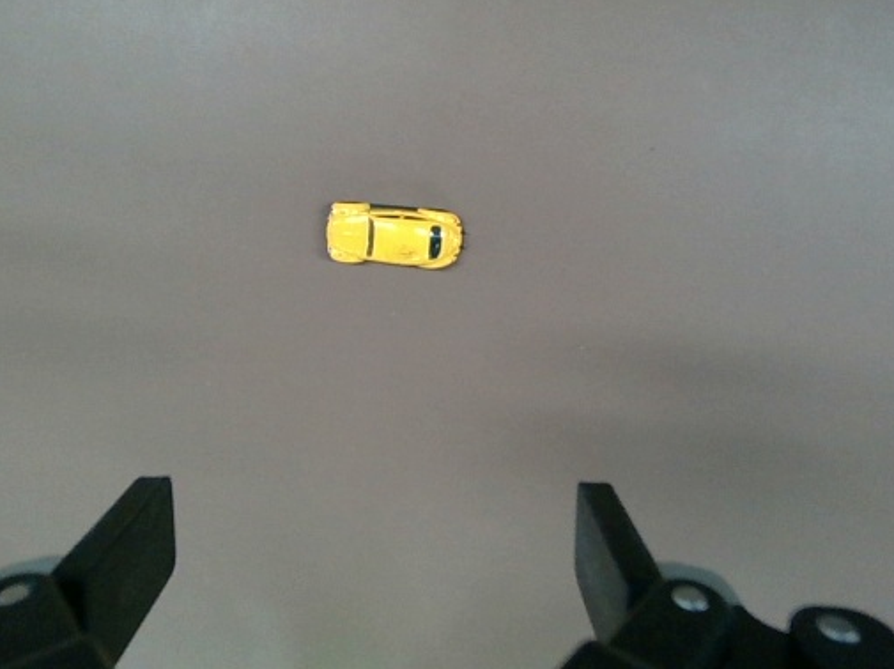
Work out how the tool tip must move in its own frame to touch the yellow beetle car located at (411, 236). 3 millimetres to the right, 26 millimetres up and 363 millimetres forward
